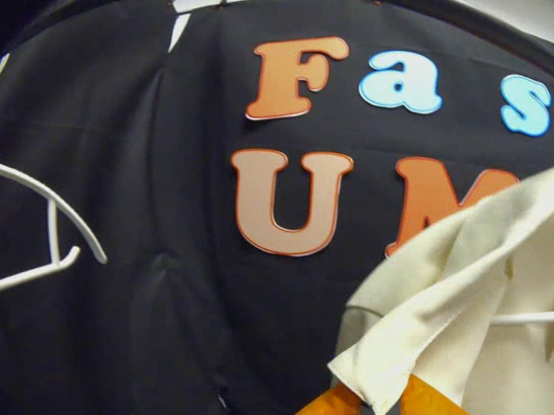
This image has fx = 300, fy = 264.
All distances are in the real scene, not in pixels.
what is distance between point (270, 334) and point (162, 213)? Looks like 514 mm.
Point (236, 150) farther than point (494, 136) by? Point (236, 150) is farther by 218 mm.
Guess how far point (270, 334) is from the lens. It's roughly 816 mm from the lens.
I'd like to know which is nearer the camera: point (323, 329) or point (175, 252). I'd say point (323, 329).
